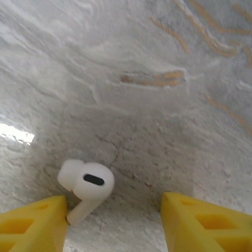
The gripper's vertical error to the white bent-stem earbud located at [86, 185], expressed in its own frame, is 17 mm up.
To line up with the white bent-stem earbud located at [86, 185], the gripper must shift left.
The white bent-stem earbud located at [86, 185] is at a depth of 80 mm.
